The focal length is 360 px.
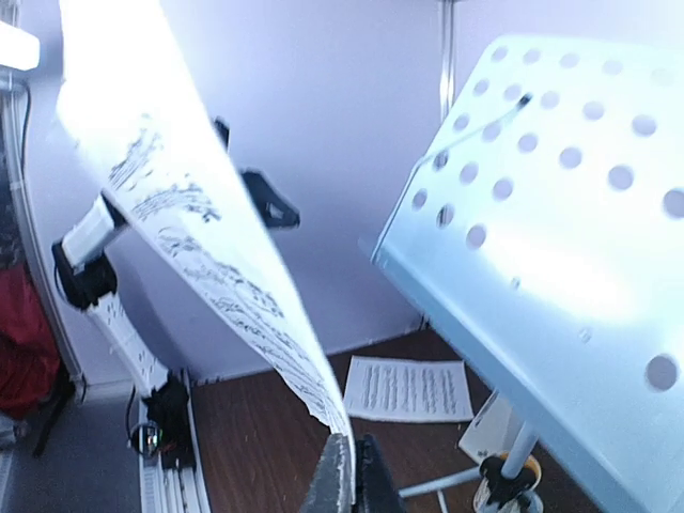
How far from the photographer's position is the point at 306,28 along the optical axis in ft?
2.199

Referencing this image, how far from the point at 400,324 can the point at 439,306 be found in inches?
32.56

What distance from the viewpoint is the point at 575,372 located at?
177mm

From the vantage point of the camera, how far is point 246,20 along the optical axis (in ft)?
2.015

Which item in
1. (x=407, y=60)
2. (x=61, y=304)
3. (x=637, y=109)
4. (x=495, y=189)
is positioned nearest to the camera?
(x=637, y=109)

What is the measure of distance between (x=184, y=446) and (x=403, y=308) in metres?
0.705

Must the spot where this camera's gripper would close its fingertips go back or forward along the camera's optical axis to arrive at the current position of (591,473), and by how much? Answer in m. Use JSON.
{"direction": "forward", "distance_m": 0.047}

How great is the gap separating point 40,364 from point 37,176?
39.8cm

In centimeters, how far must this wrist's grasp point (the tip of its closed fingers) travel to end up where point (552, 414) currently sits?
15.3

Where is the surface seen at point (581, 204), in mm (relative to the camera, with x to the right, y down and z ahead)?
(150, -32, 198)

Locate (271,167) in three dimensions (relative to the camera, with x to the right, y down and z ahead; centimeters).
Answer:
(-16.3, -18.7, 75.5)

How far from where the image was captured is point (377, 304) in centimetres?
101.1

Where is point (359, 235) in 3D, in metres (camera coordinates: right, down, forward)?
(0.030, -0.046, 0.914)

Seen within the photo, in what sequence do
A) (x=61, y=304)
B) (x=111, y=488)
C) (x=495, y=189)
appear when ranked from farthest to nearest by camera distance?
(x=61, y=304) → (x=111, y=488) → (x=495, y=189)

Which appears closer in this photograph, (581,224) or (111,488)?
(581,224)

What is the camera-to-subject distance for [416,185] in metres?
0.340

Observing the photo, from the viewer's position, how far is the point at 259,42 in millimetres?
643

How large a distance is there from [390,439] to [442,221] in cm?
55.5

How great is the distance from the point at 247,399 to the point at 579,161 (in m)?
0.795

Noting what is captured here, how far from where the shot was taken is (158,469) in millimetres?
552

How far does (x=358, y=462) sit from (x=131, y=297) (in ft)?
2.659

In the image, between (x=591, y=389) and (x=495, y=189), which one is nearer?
(x=591, y=389)

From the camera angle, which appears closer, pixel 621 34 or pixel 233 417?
pixel 621 34

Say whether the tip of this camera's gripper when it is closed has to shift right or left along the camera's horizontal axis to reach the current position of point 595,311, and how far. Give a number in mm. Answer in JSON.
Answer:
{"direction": "right", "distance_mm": 144}

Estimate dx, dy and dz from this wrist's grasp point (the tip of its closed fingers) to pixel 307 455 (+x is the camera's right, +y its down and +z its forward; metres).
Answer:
(-0.081, 0.341, 0.541)

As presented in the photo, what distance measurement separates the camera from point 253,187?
36.7cm

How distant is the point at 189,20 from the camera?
565 millimetres
